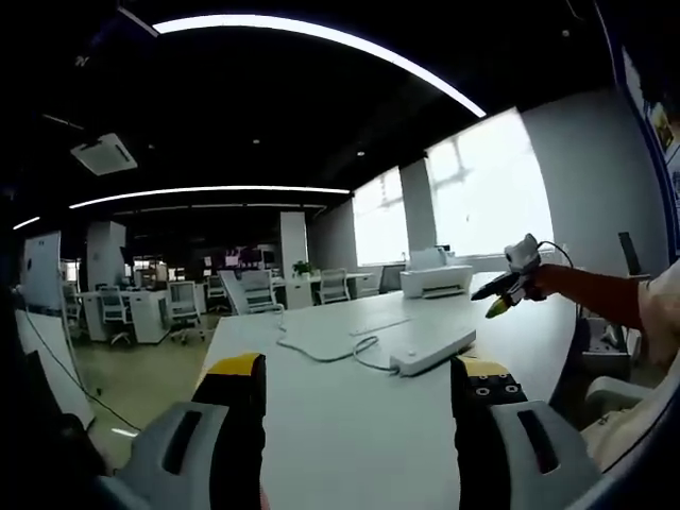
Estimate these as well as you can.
(1) What's the distance from my viewpoint to the surface at x=530, y=295?
A: 24.9 inches B: 14.6 inches C: 42.2 inches
Solution: B
(2) Which is at a greater distance from the camera, the surface at x=311, y=247 or the surface at x=502, y=115?
A: the surface at x=502, y=115 B: the surface at x=311, y=247
Solution: B
(3) When you look at this photo, can you tell me which of the two, the surface at x=336, y=230 or the surface at x=520, y=296, is positioned farther away from the camera that took it?
A: the surface at x=336, y=230 B: the surface at x=520, y=296
Solution: A
(4) What's the depth to the surface at x=203, y=371?
A: 14.8 inches B: 22.2 inches
Solution: A
